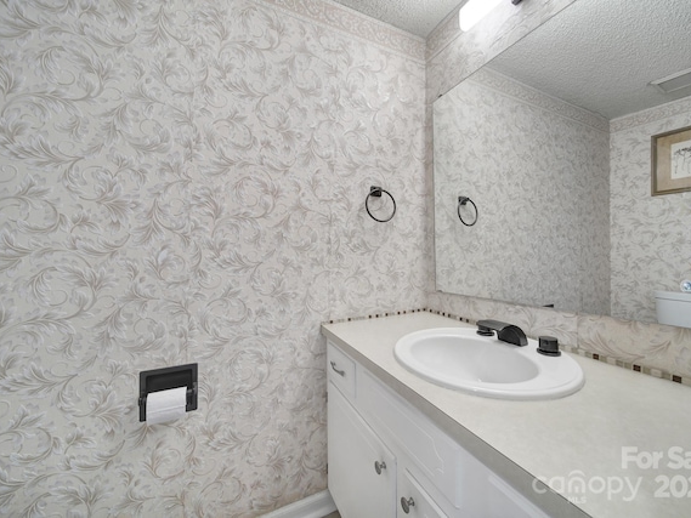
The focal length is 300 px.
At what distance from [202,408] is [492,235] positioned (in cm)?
128

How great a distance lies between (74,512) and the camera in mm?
937

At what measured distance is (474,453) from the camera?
532mm

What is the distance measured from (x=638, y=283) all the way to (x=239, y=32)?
4.96ft

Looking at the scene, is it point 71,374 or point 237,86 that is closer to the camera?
point 71,374

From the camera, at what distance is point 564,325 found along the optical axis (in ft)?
2.99

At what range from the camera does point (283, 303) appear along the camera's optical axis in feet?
3.89

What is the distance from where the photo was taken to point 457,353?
105 cm

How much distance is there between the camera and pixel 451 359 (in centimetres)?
104

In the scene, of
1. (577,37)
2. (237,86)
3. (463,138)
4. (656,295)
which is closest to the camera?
(656,295)

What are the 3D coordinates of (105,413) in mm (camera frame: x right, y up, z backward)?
(-747, -481, -962)

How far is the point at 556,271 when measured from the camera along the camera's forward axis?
0.96 m

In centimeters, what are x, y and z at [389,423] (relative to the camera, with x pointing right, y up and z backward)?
(12, -45, -80)

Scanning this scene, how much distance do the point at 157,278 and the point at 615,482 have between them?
1.21 m

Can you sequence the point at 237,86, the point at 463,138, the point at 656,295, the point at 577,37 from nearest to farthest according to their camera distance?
the point at 656,295 < the point at 577,37 < the point at 237,86 < the point at 463,138

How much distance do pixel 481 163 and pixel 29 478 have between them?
6.05 ft

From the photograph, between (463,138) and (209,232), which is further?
(463,138)

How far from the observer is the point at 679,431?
0.52 metres

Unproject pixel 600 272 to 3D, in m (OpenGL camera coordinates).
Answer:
(0.75, -0.04, -0.84)

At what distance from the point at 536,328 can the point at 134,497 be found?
1.44 metres

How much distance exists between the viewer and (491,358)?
0.96 meters

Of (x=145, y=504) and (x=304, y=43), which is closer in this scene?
(x=145, y=504)

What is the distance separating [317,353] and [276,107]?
3.27 ft
